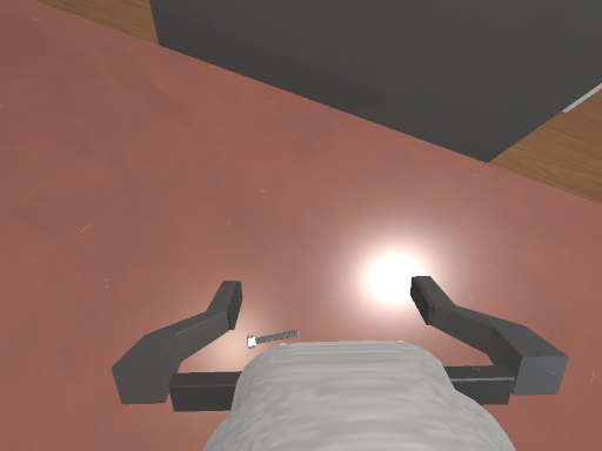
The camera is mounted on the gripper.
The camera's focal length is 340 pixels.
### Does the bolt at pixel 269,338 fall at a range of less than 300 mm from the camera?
yes

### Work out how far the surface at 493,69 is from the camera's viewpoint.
approx. 568 mm

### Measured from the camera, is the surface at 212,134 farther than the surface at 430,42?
no

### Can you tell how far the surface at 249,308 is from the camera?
approx. 241 mm

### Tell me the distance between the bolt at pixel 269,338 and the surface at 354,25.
approx. 531 mm

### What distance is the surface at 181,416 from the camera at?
approx. 211 mm

